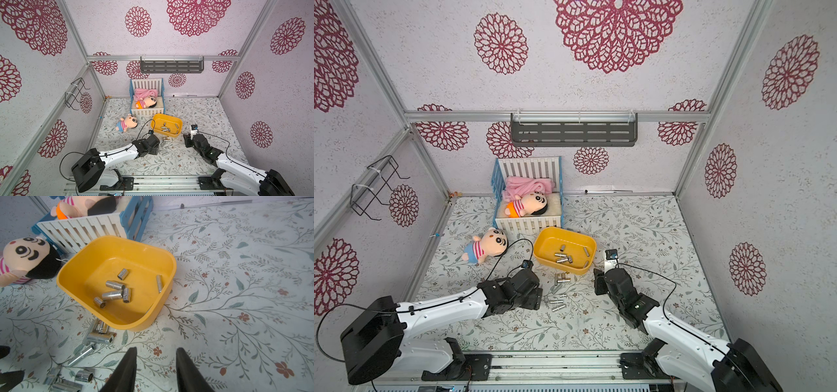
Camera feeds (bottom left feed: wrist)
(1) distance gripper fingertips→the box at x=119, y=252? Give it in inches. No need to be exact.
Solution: Measured at the fingertips, my distance to the box at x=119, y=252 is 11 inches.
